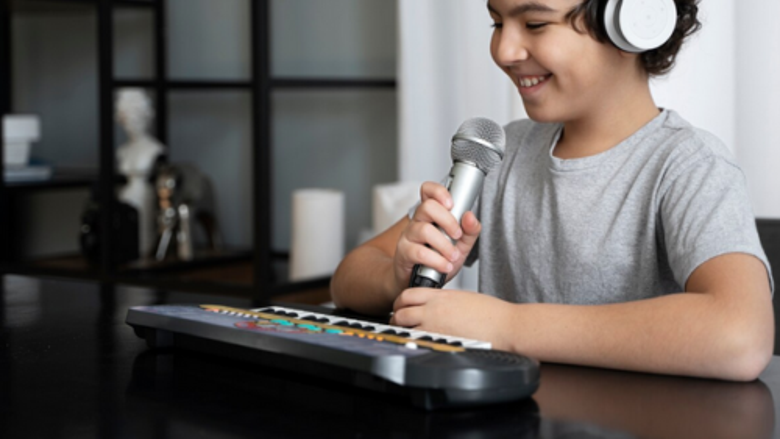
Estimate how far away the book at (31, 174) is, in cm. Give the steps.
Endpoints: (3, 174), (52, 172)
Physical span ≈ 16.3 cm
Apparent span = sqrt((52 - 3)^2 + (174 - 172)^2) = 49 px
Focal length ≈ 940 px
Depth = focal length * physical span / apparent span = 940 * 16.3 / 49 = 312.7 cm
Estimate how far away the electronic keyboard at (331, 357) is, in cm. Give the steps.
Endpoints: (128, 310), (533, 391)
Physical span ≈ 31.5 cm
Apparent span = sqrt((533 - 128)^2 + (391 - 310)^2) = 413 px
Depth = focal length * physical span / apparent span = 940 * 31.5 / 413 = 71.7 cm
